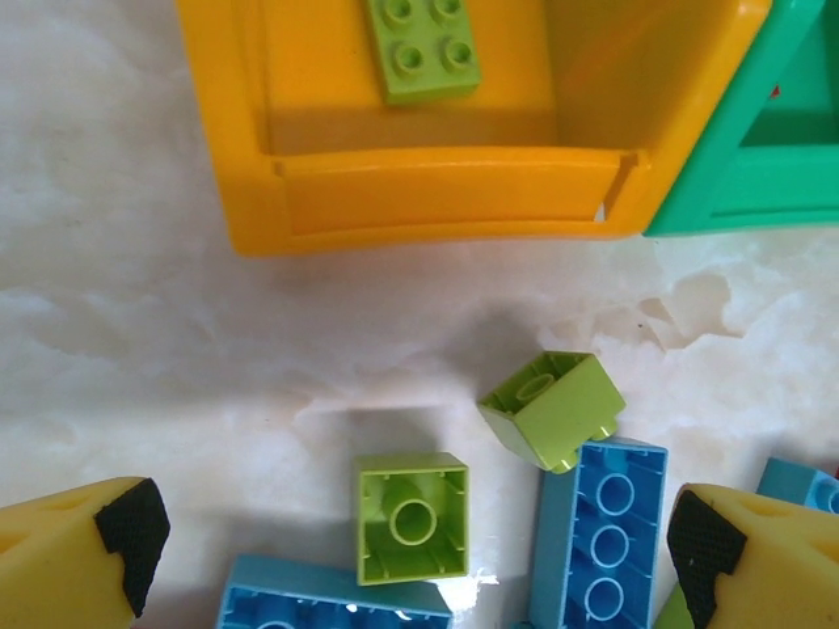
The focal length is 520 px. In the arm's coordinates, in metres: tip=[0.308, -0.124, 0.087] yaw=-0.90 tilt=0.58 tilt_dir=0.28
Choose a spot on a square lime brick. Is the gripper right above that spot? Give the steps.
Square lime brick: at (412, 497)
Spot straight below the gripper: (359, 442)
Gap right in the image ≈ 0.014 m
Gap up in the image ≈ -0.013 m
Image right, in the arm's axes = (cos(yaw), sin(yaw)) = (cos(-0.90), sin(-0.90)) = (0.622, -0.783)
Image up, in the arm's axes = (-sin(yaw), cos(yaw)) = (0.783, 0.622)
Move = gap right · image right + gap up · image up = 0.014 · (0.622, -0.783) + (-0.013) · (0.783, 0.622) = (-0.001, -0.019) m
New position = tip + move = (0.308, -0.124) + (-0.001, -0.019) = (0.307, -0.143) m
Length of the move = √((-0.001)² + (-0.019)²) = 0.019 m
Lined up (within 0.02 m)? 0.019 < 0.02, so yes
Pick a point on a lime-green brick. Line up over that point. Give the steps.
Lime-green brick: at (424, 42)
Spot straight below the gripper: (359, 442)
Gap right in the image ≈ 0.017 m
Gap up in the image ≈ 0.127 m
Image right, in the arm's axes = (cos(yaw), sin(yaw)) = (cos(-0.90), sin(-0.90)) = (0.622, -0.783)
Image up, in the arm's axes = (-sin(yaw), cos(yaw)) = (0.783, 0.622)
Move = gap right · image right + gap up · image up = 0.017 · (0.622, -0.783) + 0.127 · (0.783, 0.622) = (0.110, 0.066) m
New position = tip + move = (0.308, -0.124) + (0.110, 0.066) = (0.418, -0.058) m
Length of the move = √(0.110² + 0.066²) = 0.128 m
Already lined up (within 0.02 m)? 0.128 ≥ 0.02, so no
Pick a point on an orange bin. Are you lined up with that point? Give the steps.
Orange bin: at (543, 180)
Spot straight below the gripper: (359, 442)
Gap right in the image ≈ 0.042 m
Gap up in the image ≈ 0.074 m
Image right, in the arm's axes = (cos(yaw), sin(yaw)) = (cos(-0.90), sin(-0.90)) = (0.622, -0.783)
Image up, in the arm's axes = (-sin(yaw), cos(yaw)) = (0.783, 0.622)
Move = gap right · image right + gap up · image up = 0.042 · (0.622, -0.783) + 0.074 · (0.783, 0.622) = (0.084, 0.013) m
New position = tip + move = (0.308, -0.124) + (0.084, 0.013) = (0.392, -0.111) m
Length of the move = √(0.084² + 0.013²) = 0.085 m
Lined up (within 0.02 m)? 0.085 ≥ 0.02, so no
